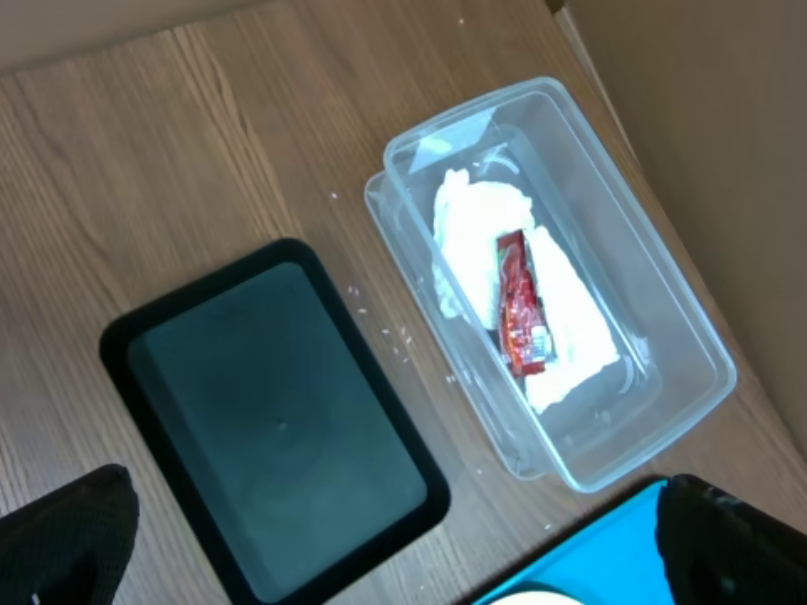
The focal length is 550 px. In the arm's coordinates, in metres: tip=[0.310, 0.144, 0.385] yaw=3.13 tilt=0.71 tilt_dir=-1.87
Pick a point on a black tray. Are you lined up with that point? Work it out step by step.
Black tray: pixel (273, 446)
Spot straight below the gripper: (286, 439)
Gap right in the picture ≈ -0.011 m
Gap up in the picture ≈ -0.005 m
Picture right, in the arm's axes = (cos(yaw), sin(yaw)) = (cos(3.13), sin(3.13)) = (-1.000, 0.012)
Picture up, in the arm's axes = (-sin(yaw), cos(yaw)) = (-0.012, -1.000)
Move = gap right × picture right + gap up × picture up = -0.011 × (-1.000, 0.012) + (-0.005) × (-0.012, -1.000) = (0.011, 0.005) m
Goal = tip + move = (0.310, 0.144) + (0.011, 0.005) = (0.321, 0.149) m
Distance to move = √(0.011² + 0.005²) = 0.012 m
Lined up (within 0.02 m)? 0.012 < 0.02, so yes
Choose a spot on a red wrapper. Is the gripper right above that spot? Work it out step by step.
Red wrapper: pixel (520, 303)
Spot straight below the gripper: (286, 439)
Gap right in the picture ≈ 0.201 m
Gap up in the picture ≈ 0.123 m
Picture right, in the arm's axes = (cos(yaw), sin(yaw)) = (cos(3.13), sin(3.13)) = (-1.000, 0.012)
Picture up, in the arm's axes = (-sin(yaw), cos(yaw)) = (-0.012, -1.000)
Move = gap right × picture right + gap up × picture up = 0.201 × (-1.000, 0.012) + 0.123 × (-0.012, -1.000) = (-0.202, -0.121) m
Goal = tip + move = (0.310, 0.144) + (-0.202, -0.121) = (0.108, 0.023) m
Distance to move = √((-0.202)² + (-0.121)²) = 0.235 m
Lined up (within 0.02 m)? 0.235 ≥ 0.02, so no
